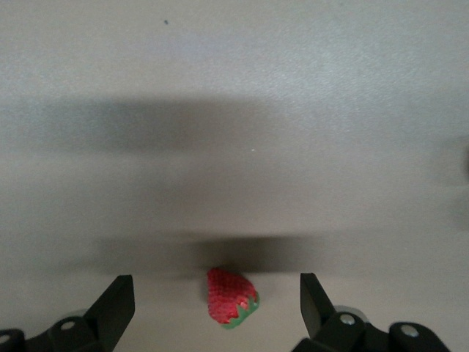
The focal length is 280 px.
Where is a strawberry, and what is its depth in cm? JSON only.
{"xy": [233, 297], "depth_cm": 17.6}
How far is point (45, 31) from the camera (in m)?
0.156
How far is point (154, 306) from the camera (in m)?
0.196
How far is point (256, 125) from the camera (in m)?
0.168
